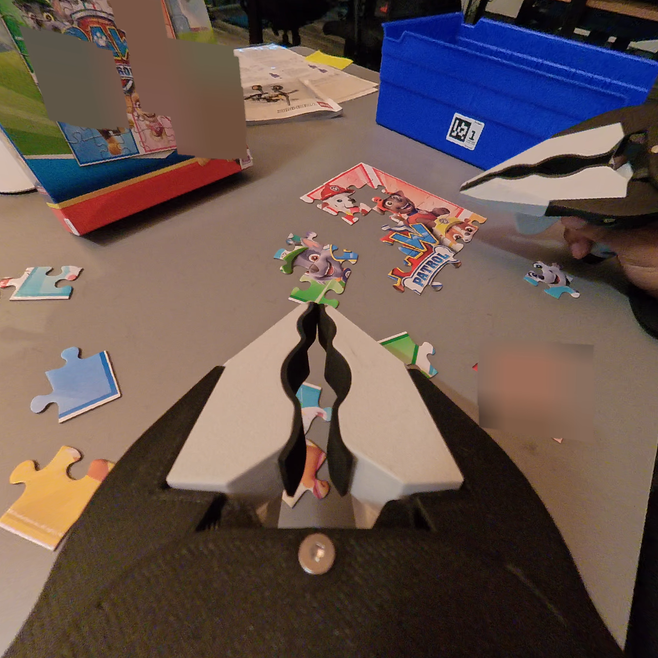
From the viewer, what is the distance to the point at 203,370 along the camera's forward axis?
0.196m

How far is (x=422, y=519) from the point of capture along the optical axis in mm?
58

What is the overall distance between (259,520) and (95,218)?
283 mm

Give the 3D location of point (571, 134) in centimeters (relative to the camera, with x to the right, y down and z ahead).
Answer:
(17.5, -13.8, 23.4)

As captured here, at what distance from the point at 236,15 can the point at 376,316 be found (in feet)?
16.650

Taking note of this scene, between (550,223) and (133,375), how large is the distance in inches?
12.88

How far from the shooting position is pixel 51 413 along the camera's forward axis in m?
0.169

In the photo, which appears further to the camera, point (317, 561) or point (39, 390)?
point (39, 390)

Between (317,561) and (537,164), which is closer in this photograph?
(317,561)

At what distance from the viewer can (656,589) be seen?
0.155 m

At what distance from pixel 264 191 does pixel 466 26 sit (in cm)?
45.2

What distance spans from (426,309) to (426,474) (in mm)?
200

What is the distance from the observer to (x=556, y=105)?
333mm

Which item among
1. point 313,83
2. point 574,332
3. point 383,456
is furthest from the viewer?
point 313,83

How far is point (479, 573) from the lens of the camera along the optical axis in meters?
0.046

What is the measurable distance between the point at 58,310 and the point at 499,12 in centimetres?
719.6

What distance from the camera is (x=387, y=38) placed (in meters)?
0.397

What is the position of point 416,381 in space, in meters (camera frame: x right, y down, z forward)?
(0.026, 0.016, 0.092)

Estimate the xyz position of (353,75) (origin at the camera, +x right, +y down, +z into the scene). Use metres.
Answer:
(0.043, -0.463, 0.597)

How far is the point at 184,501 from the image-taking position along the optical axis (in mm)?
59

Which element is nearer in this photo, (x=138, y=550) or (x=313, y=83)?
(x=138, y=550)

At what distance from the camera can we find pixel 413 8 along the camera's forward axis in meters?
1.939

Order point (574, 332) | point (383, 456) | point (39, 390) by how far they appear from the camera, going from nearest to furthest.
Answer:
point (383, 456), point (39, 390), point (574, 332)
